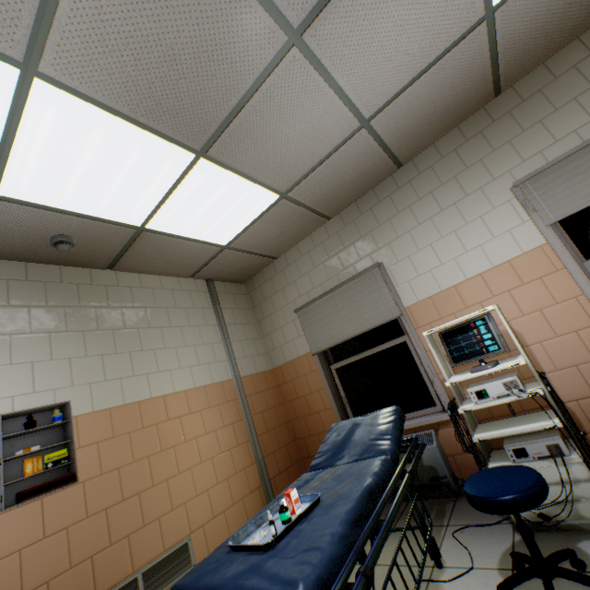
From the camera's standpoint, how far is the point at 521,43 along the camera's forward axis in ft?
7.66

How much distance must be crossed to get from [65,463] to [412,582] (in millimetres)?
2570

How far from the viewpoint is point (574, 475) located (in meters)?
1.87

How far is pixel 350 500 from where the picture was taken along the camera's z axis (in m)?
1.51

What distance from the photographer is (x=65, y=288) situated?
2.82 m

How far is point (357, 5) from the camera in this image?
1.70 m

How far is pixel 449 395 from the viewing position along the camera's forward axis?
116 inches

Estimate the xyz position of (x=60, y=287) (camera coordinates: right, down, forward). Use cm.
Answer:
(-222, -7, 279)

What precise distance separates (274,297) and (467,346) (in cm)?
267

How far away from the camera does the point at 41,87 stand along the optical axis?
1548 millimetres

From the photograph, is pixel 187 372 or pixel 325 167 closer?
pixel 325 167

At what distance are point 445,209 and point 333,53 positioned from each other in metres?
1.87

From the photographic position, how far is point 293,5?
5.25ft

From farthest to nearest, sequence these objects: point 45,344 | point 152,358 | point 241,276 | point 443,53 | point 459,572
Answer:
point 241,276, point 152,358, point 45,344, point 443,53, point 459,572

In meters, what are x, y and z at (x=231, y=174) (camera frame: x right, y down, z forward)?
(-0.55, -1.04, 2.56)

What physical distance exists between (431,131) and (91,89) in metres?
2.85

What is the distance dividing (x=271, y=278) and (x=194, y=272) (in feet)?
3.64

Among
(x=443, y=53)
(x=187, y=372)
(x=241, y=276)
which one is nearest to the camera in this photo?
(x=443, y=53)

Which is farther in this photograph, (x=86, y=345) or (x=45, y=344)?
(x=86, y=345)

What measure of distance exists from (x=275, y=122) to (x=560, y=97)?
2487 millimetres

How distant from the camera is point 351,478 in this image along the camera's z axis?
1846 millimetres

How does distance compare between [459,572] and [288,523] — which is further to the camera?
[459,572]

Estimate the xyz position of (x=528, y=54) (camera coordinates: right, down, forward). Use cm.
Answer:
(195, -201, 246)
